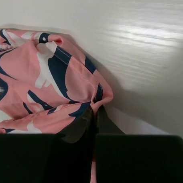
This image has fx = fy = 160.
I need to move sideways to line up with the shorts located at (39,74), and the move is 63 mm left.
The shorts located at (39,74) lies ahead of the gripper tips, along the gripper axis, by 35 mm.
